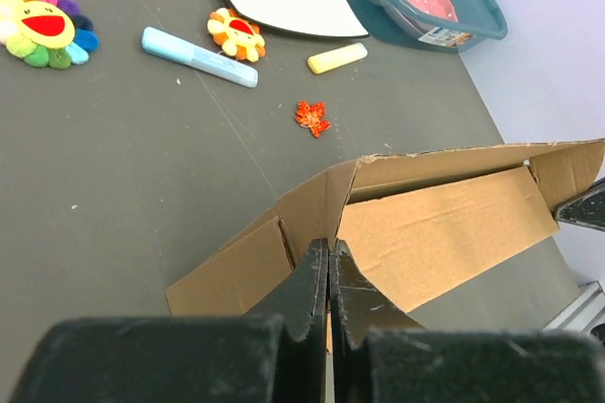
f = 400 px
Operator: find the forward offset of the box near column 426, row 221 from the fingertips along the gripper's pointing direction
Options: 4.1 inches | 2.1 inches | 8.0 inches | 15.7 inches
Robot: 2.1 inches
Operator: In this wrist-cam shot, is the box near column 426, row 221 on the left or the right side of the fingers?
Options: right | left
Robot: right
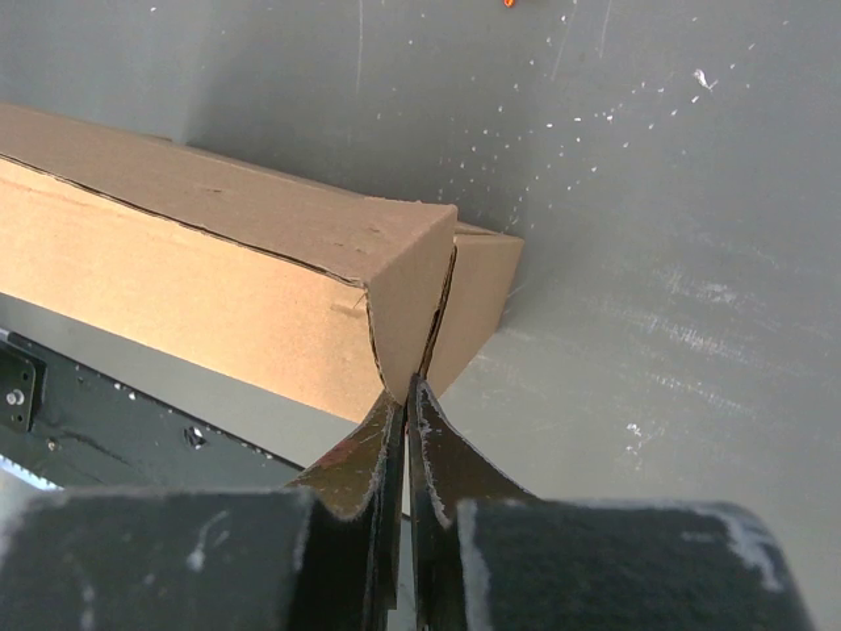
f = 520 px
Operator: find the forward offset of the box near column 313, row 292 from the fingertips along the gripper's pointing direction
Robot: 0.7 inches.
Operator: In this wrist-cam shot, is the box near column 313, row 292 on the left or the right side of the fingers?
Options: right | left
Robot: left
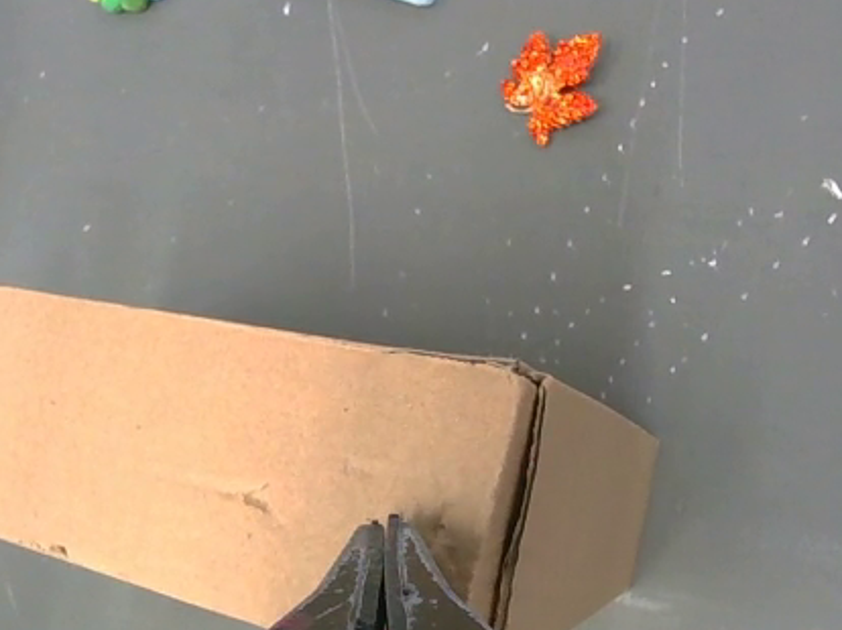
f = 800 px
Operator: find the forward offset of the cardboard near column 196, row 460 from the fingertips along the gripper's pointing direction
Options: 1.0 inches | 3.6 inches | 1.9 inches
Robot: 1.0 inches
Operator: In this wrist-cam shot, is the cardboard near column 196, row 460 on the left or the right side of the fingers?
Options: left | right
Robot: left
